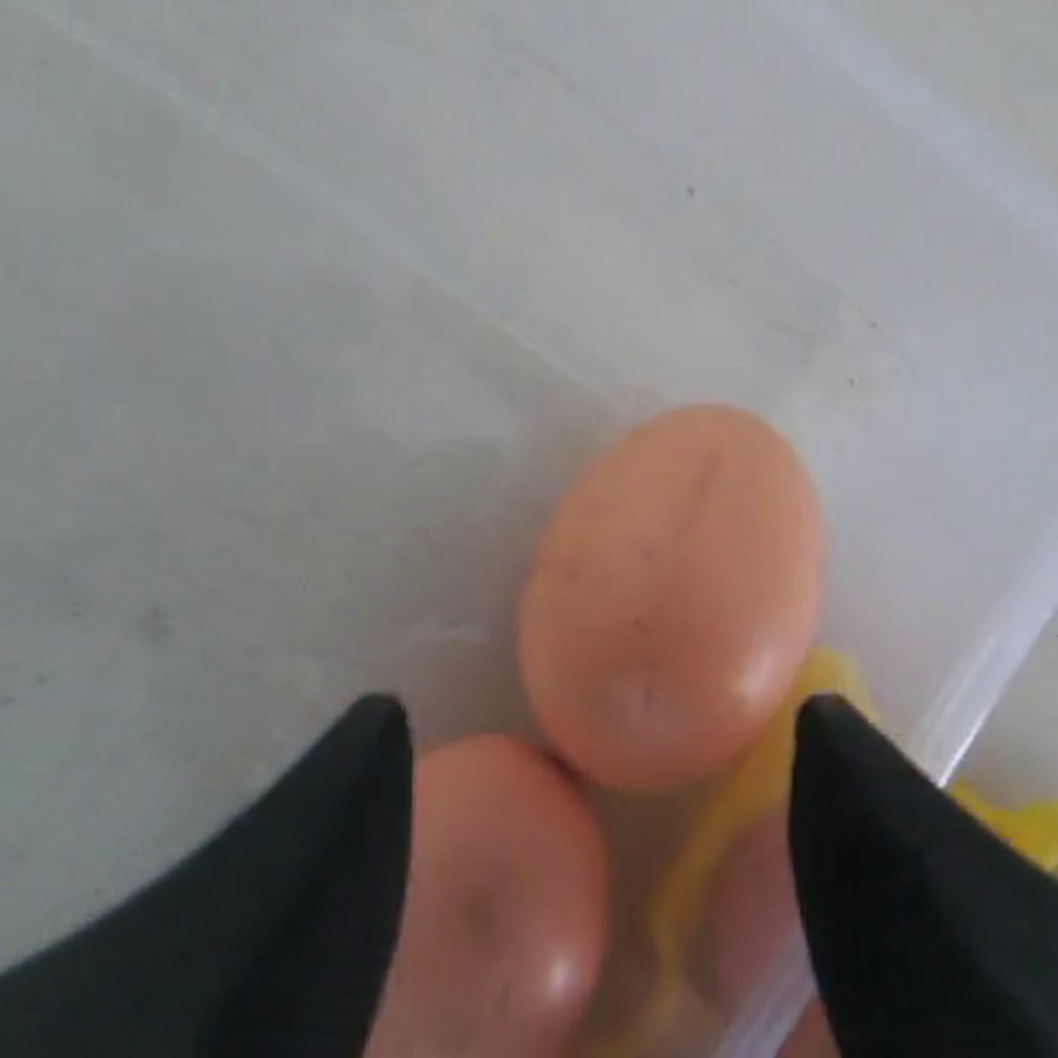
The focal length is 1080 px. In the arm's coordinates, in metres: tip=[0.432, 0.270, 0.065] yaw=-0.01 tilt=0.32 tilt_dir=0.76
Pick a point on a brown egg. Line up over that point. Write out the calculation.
Brown egg: pixel (673, 596)
Spot straight below the gripper: (561, 688)
Offset right in the picture ≈ 0.013 m
Offset up in the picture ≈ 0.013 m
Picture right, in the arm's axes = (cos(yaw), sin(yaw)) = (cos(-0.01), sin(-0.01)) = (1.000, -0.010)
Picture up, in the arm's axes = (-sin(yaw), cos(yaw)) = (0.010, 1.000)
Move = offset right × picture right + offset up × picture up = 0.013 × (1.000, -0.010) + 0.013 × (0.010, 1.000) = (0.013, 0.013) m
New position = tip + move = (0.432, 0.270) + (0.013, 0.013) = (0.445, 0.283) m
Length of the move = √(0.013² + 0.013²) = 0.018 m
Lined up before the move (within 0.02 m)? 0.018 < 0.02, so yes
